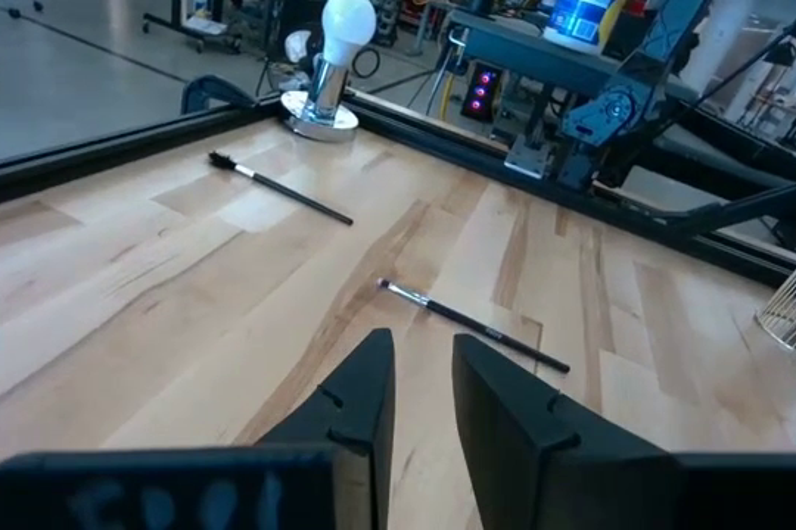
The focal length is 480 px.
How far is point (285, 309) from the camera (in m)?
0.299
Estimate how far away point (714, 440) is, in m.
0.301
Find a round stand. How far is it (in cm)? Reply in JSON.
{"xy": [338, 131], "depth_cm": 55.8}
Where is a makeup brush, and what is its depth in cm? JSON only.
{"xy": [223, 162], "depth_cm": 43.3}
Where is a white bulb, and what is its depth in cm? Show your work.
Location: (350, 36)
Edges: (325, 33), (373, 33)
Size in the image = 373 - 325 = 48 px
Real size ≈ 5.3 cm
Distance from the camera = focal length * real size / size in the image = 480 * 5.3 / 48 = 53.0 cm
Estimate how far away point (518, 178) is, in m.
0.593
